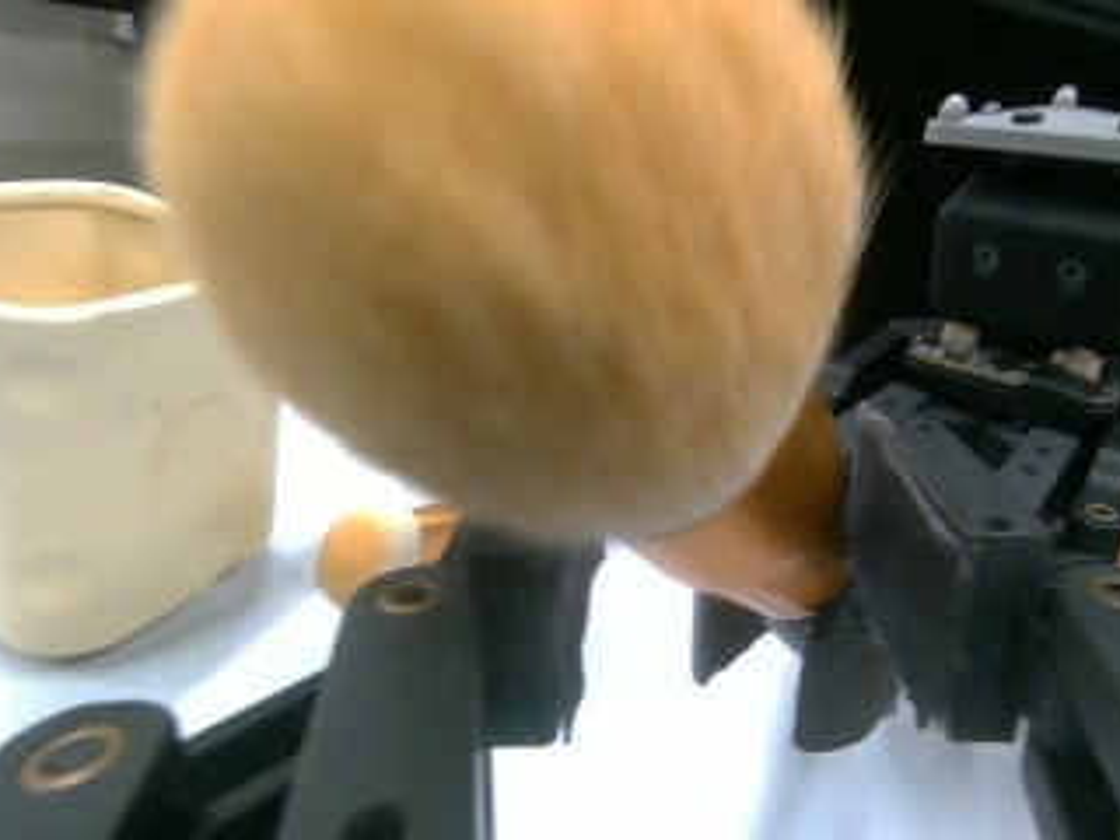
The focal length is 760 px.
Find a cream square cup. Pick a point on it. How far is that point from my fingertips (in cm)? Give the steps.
Where the fingertips would meet: pixel (721, 464), depth ≈ 11.2 cm
Cream square cup: pixel (92, 411), depth ≈ 17.4 cm
Ahead = object depth - fingertip depth = 17.4 - 11.2 = 6.2 cm
Right of the fingertips ≈ -14.0 cm
Down from the fingertips ≈ -0.8 cm
Distance = √(ahead² + right² + down²) = √(6.2² + (-14.0)² + (-0.8)²) = 15.3 cm
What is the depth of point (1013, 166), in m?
0.182
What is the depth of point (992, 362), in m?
0.181
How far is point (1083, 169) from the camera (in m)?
0.175
